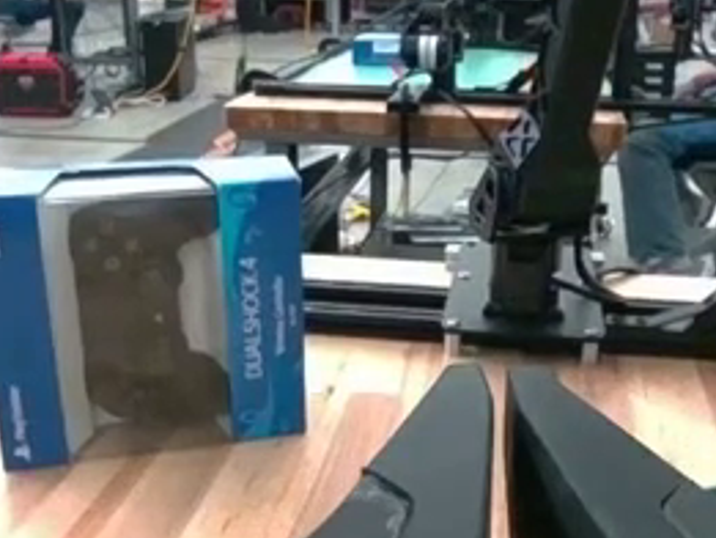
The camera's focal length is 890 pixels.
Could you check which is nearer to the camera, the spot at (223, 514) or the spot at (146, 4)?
The spot at (223, 514)

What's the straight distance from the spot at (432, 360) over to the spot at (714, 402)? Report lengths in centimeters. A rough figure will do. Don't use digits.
Twenty centimetres

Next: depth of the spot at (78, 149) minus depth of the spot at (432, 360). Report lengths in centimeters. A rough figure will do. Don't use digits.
Three hundred thirty-two centimetres

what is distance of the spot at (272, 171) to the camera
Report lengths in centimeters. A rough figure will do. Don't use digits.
Fifty-two centimetres

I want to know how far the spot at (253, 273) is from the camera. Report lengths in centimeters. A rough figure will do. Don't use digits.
Fifty-three centimetres

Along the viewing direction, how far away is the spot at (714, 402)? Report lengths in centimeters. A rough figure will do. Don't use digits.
Fifty-nine centimetres

